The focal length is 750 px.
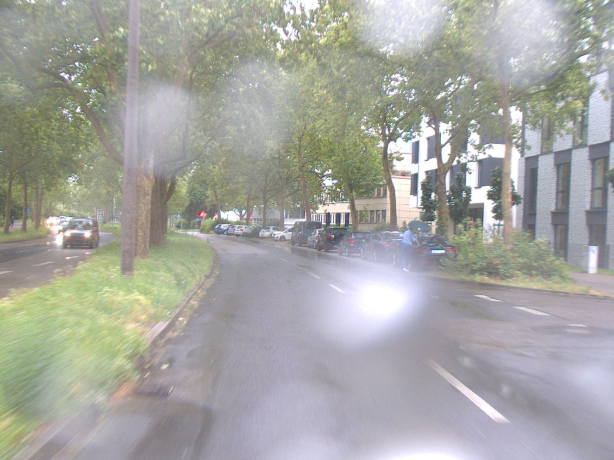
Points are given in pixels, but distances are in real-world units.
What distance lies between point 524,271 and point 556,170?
2595 cm

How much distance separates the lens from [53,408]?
5534mm

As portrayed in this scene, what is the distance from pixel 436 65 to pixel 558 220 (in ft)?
68.8

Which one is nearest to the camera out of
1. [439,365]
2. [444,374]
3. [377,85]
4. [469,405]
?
[469,405]

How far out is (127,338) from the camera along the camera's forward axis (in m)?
8.17

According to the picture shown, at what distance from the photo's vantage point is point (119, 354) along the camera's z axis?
24.2ft

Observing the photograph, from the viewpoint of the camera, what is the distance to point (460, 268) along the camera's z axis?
25154 mm

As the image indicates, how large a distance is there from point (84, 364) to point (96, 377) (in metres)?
0.37

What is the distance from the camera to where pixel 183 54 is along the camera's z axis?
66.6 feet

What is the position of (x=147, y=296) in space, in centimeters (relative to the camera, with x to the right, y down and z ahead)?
(-264, 106, 1246)

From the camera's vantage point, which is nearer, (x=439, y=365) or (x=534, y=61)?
(x=439, y=365)

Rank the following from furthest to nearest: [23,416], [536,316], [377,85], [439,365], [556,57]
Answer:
[377,85] → [556,57] → [536,316] → [439,365] → [23,416]

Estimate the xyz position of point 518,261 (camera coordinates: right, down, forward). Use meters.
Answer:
(6.59, 0.92, 23.38)

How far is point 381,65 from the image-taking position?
39.0m

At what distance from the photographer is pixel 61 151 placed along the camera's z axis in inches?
2350

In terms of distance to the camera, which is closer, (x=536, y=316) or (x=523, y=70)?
(x=536, y=316)

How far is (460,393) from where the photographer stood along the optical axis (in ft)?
23.5

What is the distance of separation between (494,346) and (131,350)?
16.6 feet

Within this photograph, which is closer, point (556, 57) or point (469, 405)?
point (469, 405)

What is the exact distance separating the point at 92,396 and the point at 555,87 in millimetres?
24648

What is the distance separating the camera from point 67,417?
18.2 feet

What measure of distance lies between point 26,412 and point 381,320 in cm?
808

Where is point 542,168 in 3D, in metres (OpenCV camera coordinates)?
(15.05, -3.77, 48.05)
